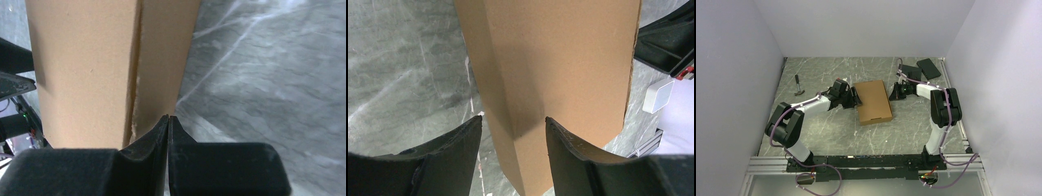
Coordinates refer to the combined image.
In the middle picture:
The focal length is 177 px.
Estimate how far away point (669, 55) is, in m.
0.221
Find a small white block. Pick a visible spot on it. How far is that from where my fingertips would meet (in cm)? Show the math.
Where the fingertips would meet: at (513, 119), depth ≈ 14.9 cm
Small white block: at (658, 96), depth ≈ 43.1 cm
Ahead = object depth − fingertip depth = 43.1 − 14.9 = 28.2 cm
Right of the fingertips ≈ 34.7 cm
Down from the fingertips ≈ -2.5 cm
Total distance = √(ahead² + right² + down²) = √(28.2² + 34.7² + (-2.5)²) = 44.8 cm
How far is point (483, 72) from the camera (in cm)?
14.9
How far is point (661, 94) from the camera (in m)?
0.439
